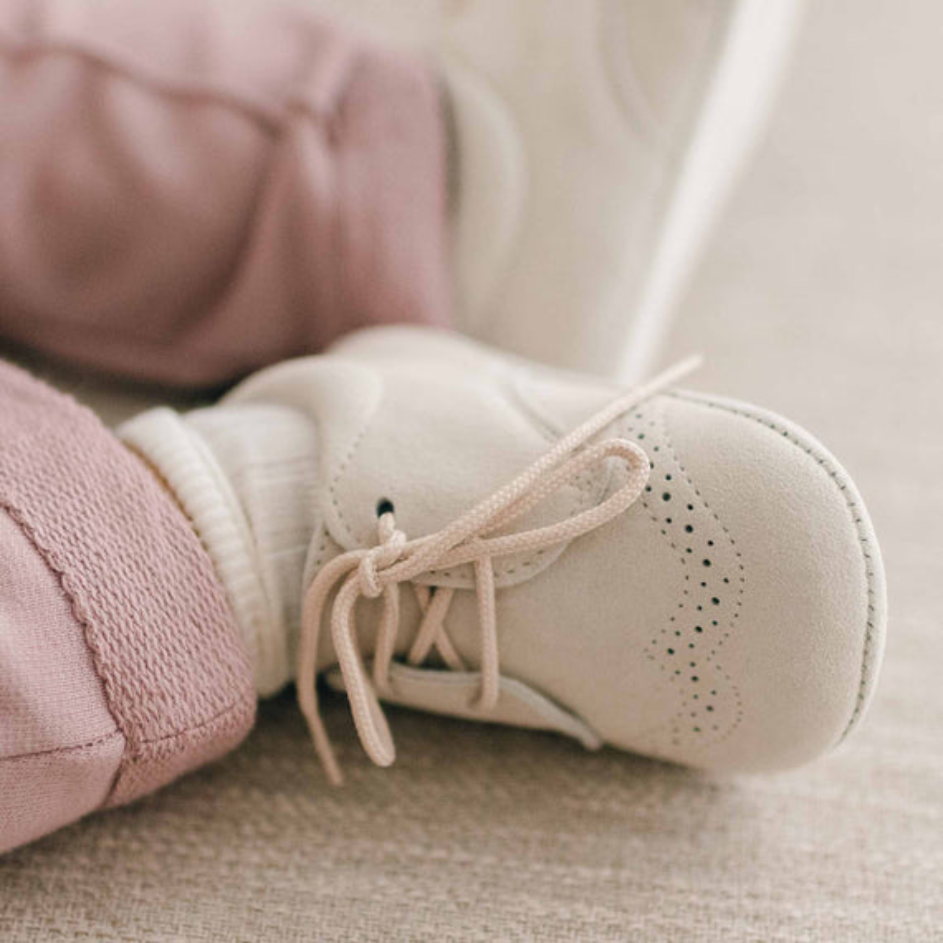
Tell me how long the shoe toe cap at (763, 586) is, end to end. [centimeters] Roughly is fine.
5 cm
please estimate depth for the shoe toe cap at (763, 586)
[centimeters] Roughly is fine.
22 cm
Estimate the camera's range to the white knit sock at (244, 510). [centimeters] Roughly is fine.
24 cm
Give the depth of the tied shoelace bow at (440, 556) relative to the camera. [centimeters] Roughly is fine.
23 cm
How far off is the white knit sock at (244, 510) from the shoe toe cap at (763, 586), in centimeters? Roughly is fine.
8 cm
